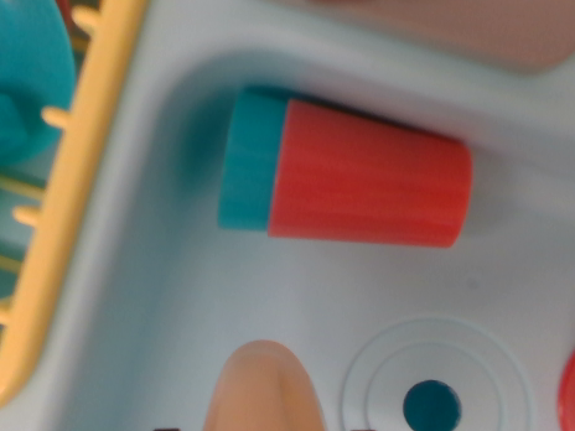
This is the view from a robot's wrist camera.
The distance of the sink located at [151, 304] from the drain located at [434, 408] is about 9.5 cm.
The drain located at [434, 408] lies at roughly 24.4 cm from the camera.
The peach-coloured detergent bottle located at [265, 415] is at a depth of 15.0 cm.
In this image, the depth of the spot at pixel [474, 401] is roughly 24.2 cm.
